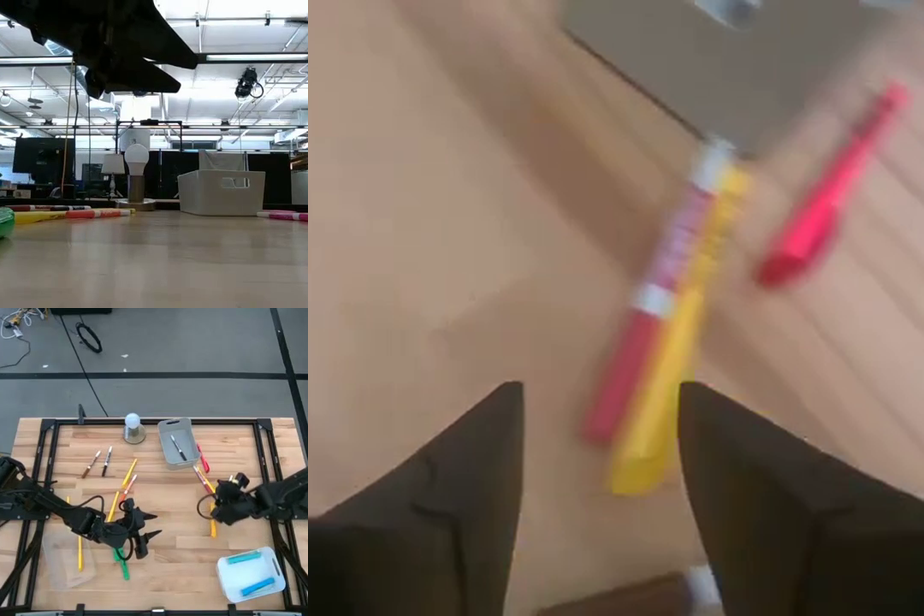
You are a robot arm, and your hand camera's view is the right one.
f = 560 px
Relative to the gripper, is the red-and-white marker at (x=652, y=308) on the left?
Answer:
No.
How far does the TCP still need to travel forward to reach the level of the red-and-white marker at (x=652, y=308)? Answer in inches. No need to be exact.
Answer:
I'd say 3 in.
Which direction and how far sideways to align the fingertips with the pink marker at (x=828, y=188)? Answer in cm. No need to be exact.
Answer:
10 cm to the right, more or less.
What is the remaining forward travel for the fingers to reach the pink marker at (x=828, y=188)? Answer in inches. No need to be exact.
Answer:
The pink marker at (x=828, y=188): 5 in.
